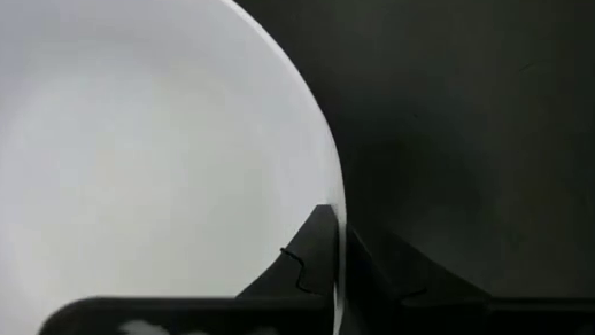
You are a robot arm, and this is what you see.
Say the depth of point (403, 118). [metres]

~0.195 m.

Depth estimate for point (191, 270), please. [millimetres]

~150 mm.

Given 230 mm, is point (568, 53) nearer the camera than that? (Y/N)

Y.

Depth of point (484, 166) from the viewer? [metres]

~0.191 m.

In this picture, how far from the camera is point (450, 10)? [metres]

~0.185 m.

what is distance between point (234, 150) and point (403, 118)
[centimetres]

~9.9 cm.

